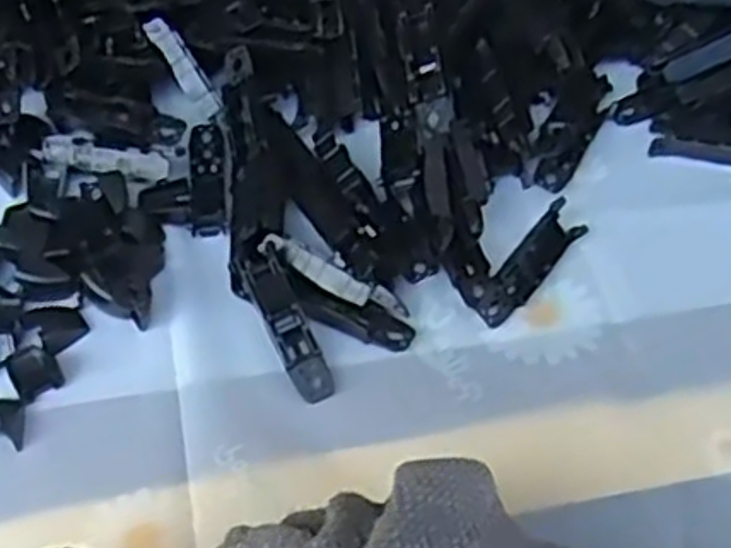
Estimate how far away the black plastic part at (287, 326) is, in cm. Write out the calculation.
Edges: (252, 251), (325, 399)
True size ≈ 6.5 cm
Size in pixels = √((325 − 252)² + (399 − 251)²) = 165 px
Focal length ≈ 1010 px
Distance = focal length × true size / size in pixels = 1010 × 6.5 / 165 = 39.8 cm
